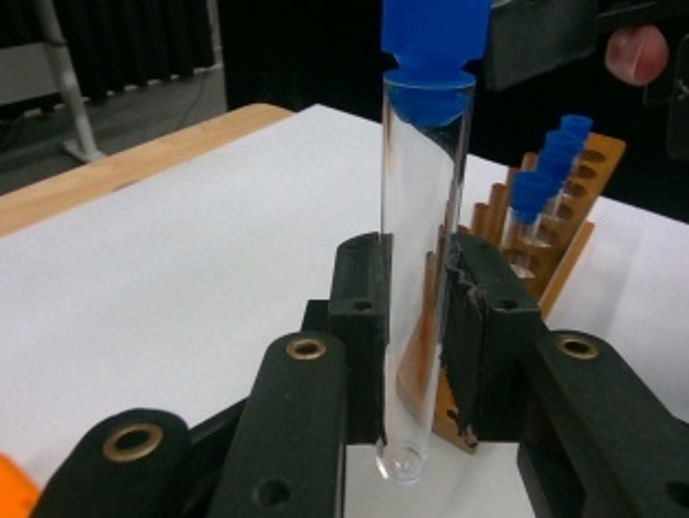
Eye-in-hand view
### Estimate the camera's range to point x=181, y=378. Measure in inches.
Point x=181, y=378 sits about 10.4 inches away.

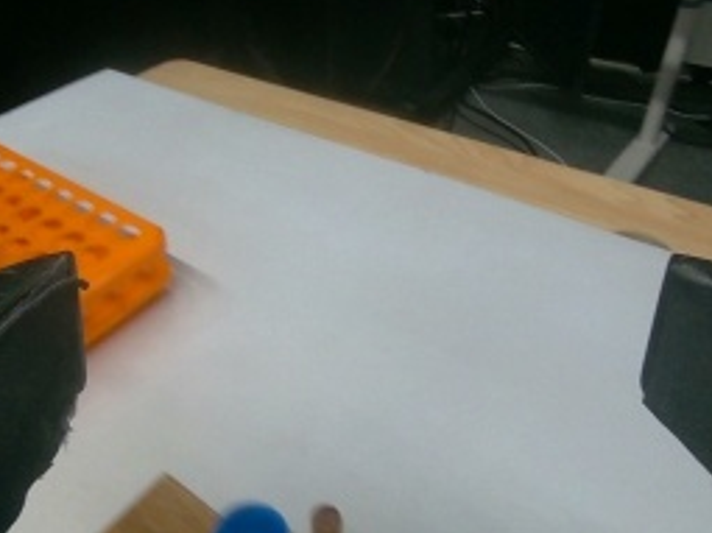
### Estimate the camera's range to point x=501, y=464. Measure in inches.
Point x=501, y=464 sits about 11.0 inches away.

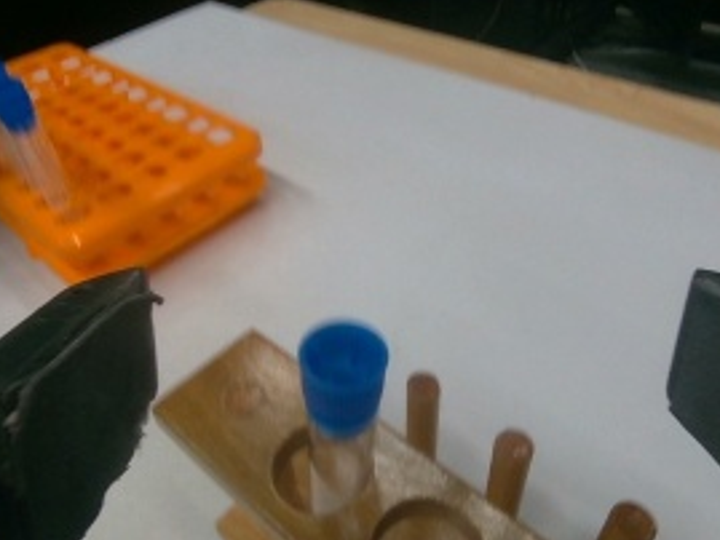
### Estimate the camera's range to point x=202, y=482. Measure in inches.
Point x=202, y=482 sits about 8.8 inches away.

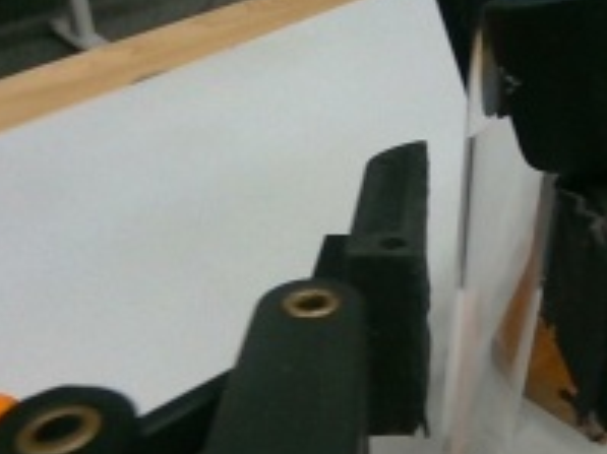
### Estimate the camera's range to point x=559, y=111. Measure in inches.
Point x=559, y=111 sits about 2.6 inches away.

